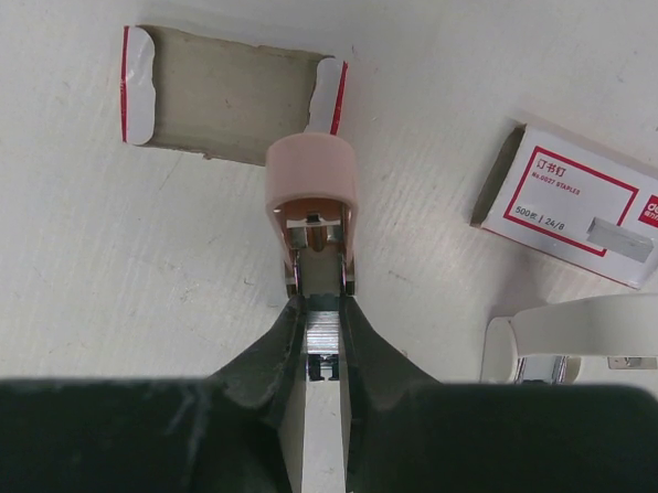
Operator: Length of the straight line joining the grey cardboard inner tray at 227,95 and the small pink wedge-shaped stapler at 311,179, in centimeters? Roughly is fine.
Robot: Best guess: 8 cm.
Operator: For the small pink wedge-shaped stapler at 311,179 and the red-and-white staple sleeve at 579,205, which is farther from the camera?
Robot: My answer is the red-and-white staple sleeve.
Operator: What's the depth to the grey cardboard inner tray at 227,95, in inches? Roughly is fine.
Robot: 6 in from the camera.
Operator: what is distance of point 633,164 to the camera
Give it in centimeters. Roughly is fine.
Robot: The depth is 16 cm.
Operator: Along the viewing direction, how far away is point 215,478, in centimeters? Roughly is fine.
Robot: Looks like 4 cm.
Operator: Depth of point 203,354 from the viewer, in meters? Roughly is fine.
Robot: Roughly 0.18 m.
